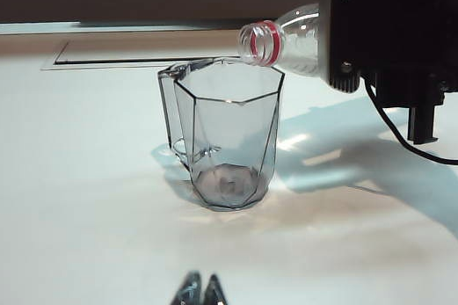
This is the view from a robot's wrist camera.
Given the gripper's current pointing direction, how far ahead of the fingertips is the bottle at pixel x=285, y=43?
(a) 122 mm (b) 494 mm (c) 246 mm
(c) 246 mm
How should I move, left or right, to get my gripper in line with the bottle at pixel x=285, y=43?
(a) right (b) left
(a) right
